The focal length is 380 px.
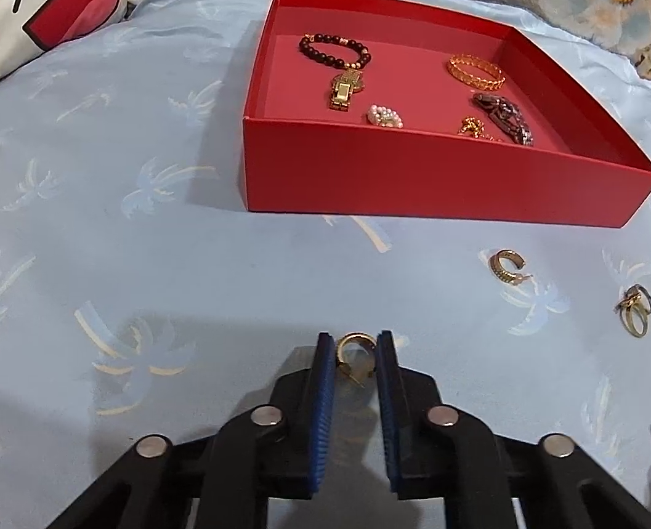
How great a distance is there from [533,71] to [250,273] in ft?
1.02

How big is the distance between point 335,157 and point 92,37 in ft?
1.14

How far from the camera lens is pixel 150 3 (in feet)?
1.28

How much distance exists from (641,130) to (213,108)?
43.4 cm

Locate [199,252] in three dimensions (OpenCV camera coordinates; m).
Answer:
(-0.053, -0.004, 0.152)

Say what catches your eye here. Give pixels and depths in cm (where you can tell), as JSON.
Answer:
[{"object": "small gold hoop earring", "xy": [359, 339]}, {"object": "red tray", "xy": [434, 181], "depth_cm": 15.9}, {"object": "dark bead bracelet", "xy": [334, 50]}, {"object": "gold bracelet", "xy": [475, 71]}]

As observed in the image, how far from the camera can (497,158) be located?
148 mm

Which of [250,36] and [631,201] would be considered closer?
[631,201]

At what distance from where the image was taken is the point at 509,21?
1.224 feet

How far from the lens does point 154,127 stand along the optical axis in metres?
0.20

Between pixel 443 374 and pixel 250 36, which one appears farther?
pixel 250 36

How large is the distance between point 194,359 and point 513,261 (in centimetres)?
14.7

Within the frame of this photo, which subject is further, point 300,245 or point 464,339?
point 300,245

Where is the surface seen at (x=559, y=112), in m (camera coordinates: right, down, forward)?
(0.193, -0.125, 0.252)

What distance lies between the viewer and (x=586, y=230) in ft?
0.63

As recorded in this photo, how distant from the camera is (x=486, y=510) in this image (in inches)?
1.93

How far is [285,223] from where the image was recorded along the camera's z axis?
16.7 centimetres

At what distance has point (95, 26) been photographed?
0.34m
